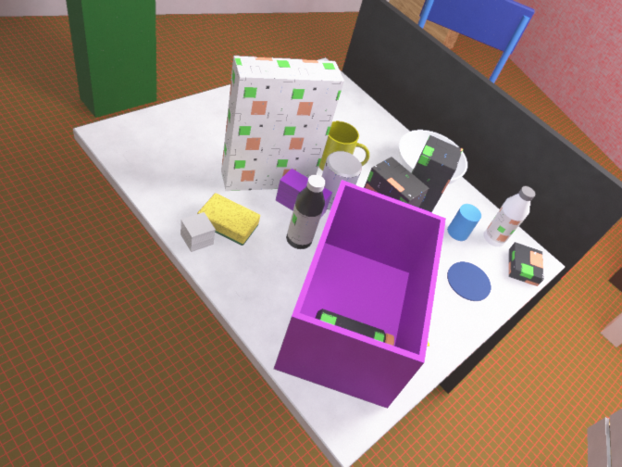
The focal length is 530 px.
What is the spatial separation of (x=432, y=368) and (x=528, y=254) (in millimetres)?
375

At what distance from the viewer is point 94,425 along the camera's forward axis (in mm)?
1579

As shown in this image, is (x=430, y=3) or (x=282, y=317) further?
(x=430, y=3)

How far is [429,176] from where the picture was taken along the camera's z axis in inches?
40.41

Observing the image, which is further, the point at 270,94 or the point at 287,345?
the point at 270,94

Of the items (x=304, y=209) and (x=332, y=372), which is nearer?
(x=332, y=372)

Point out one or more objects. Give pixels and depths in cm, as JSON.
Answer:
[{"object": "coaster", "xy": [468, 281], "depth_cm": 107.9}, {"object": "box", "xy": [277, 119], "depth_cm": 98.6}, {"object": "cylinder", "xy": [464, 221], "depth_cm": 110.9}]

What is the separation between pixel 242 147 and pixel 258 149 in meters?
0.033

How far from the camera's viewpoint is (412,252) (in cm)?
101.6

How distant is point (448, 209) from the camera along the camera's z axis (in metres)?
1.208

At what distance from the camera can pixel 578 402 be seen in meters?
1.941

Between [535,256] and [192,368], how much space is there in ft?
3.701

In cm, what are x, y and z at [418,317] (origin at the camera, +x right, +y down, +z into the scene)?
(17.2, 13.4, 83.8)

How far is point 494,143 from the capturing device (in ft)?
4.262

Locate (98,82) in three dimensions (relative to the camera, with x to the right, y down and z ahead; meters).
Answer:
(-0.863, -0.614, 2.244)

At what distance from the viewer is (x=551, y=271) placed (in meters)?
1.152

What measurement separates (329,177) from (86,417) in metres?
1.075

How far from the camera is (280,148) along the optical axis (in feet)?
3.430
